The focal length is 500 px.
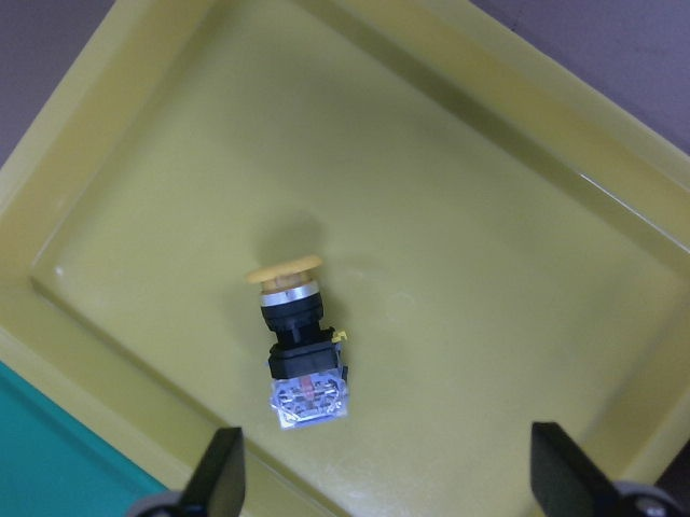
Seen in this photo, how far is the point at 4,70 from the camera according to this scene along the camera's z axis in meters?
0.267

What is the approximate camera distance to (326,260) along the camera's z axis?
25.9 cm

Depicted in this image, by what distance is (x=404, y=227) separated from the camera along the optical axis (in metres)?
0.257

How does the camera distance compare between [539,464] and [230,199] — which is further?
[230,199]

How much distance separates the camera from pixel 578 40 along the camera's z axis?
25.4 cm

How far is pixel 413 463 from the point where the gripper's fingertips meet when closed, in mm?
112

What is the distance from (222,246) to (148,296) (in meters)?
0.048

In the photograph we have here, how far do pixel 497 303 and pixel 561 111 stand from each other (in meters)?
0.096

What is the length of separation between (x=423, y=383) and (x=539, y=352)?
0.061m

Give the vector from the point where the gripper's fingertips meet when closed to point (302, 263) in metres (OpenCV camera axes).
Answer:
(-0.032, -0.055, 0.069)

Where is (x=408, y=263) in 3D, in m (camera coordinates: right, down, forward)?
(0.031, 0.002, 0.257)

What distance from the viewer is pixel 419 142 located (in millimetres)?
256

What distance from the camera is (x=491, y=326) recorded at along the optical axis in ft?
0.839

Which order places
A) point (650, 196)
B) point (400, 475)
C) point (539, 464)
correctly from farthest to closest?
1. point (400, 475)
2. point (650, 196)
3. point (539, 464)

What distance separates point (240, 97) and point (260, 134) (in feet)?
0.071

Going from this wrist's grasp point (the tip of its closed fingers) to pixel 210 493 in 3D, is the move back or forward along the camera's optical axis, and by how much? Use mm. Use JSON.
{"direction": "back", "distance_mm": 47}

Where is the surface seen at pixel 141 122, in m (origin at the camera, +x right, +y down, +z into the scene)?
(-0.108, -0.072, 0.263)

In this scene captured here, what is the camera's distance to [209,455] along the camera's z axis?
0.129 metres

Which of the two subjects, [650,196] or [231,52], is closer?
[650,196]

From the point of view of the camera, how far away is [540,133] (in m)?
0.249

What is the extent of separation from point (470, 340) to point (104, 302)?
0.193m

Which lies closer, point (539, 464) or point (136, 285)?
point (539, 464)

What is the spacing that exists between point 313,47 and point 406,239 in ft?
0.361

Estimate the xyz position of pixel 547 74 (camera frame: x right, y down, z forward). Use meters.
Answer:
(0.090, -0.083, 0.225)

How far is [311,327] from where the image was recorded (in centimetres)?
23.4

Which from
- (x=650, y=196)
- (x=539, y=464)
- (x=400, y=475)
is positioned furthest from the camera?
(x=400, y=475)

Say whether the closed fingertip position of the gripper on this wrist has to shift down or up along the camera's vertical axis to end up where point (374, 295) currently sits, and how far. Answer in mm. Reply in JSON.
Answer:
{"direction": "up", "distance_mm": 39}
